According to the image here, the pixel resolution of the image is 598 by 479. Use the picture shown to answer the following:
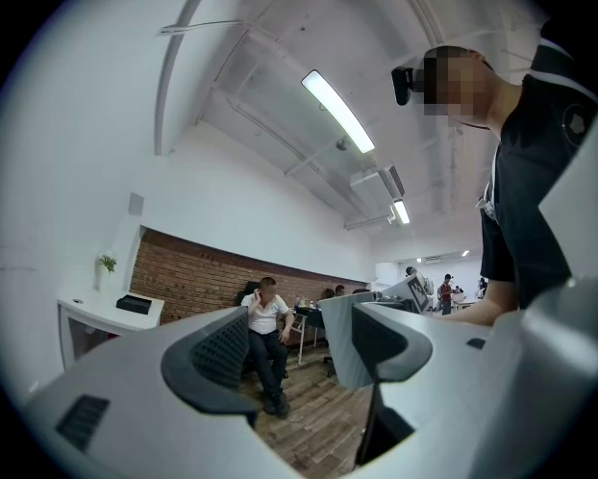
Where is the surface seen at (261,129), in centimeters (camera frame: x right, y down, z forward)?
(-55.1, -158.5, 176.7)

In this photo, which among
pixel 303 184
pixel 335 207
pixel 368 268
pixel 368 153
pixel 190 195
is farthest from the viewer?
pixel 368 268

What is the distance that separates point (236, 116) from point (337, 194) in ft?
7.798

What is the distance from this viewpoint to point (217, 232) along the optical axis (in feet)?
5.211

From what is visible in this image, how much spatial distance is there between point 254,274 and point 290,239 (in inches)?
31.51

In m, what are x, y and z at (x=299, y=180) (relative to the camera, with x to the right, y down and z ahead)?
(0.007, -1.164, 2.734)

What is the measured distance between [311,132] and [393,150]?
1450mm

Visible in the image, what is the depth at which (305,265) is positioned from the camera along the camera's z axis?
2.506 metres

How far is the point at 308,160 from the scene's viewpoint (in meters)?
2.150

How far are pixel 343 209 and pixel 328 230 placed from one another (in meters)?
0.808

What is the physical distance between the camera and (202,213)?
149.0 centimetres

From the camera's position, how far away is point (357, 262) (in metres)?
3.971

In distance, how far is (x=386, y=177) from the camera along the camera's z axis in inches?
78.14

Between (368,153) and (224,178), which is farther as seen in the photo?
(368,153)

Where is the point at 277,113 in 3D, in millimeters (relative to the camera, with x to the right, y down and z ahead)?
(-309, -1770, 1645)

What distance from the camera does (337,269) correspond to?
3.204 metres

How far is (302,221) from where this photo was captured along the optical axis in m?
2.644

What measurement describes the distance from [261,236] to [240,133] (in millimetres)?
1585

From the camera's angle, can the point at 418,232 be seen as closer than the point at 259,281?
No

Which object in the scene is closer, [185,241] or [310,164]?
[185,241]

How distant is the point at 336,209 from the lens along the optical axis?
357.3 centimetres

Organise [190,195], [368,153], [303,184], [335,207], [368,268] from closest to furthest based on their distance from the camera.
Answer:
[190,195]
[368,153]
[303,184]
[335,207]
[368,268]

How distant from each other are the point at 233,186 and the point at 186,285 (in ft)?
4.450
